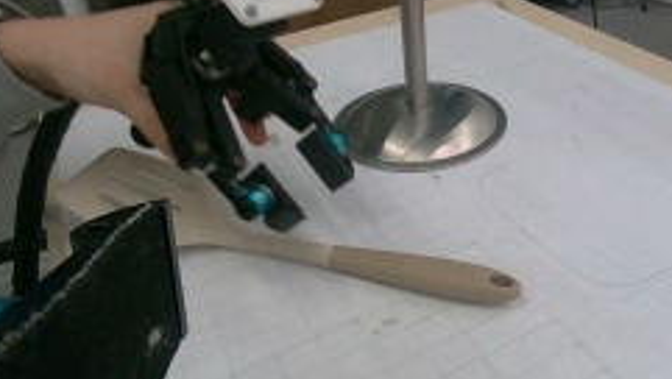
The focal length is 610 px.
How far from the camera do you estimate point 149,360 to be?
0.081m

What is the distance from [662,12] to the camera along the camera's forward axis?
2497 mm

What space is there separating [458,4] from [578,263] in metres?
0.488

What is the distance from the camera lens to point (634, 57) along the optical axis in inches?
22.44

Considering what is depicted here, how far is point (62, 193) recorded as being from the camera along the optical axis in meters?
0.450

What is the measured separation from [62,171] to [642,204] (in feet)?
1.493

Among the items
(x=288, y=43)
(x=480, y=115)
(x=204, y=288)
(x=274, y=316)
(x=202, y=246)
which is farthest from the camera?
(x=288, y=43)

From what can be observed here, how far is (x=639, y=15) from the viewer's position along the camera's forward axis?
2.507 m

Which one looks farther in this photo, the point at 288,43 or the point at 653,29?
the point at 653,29

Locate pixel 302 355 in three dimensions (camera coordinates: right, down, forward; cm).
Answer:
(-1.7, 8.9, 32.7)

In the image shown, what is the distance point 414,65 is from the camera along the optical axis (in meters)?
0.478

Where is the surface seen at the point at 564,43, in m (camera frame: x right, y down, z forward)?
(0.238, -0.152, 0.612)

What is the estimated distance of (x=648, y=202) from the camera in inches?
15.26

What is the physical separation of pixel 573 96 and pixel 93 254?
51.5cm

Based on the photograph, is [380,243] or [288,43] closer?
[380,243]

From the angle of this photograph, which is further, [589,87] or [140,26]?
[589,87]

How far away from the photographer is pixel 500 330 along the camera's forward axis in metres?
0.320

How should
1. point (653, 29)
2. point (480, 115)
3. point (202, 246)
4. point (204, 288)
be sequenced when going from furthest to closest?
1. point (653, 29)
2. point (480, 115)
3. point (202, 246)
4. point (204, 288)

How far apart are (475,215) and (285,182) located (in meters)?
0.149

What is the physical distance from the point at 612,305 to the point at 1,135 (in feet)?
1.205

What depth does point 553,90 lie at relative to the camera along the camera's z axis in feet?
1.750

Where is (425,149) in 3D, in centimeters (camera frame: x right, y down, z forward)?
(7.0, -3.1, 46.7)

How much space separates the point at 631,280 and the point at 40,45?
0.365m
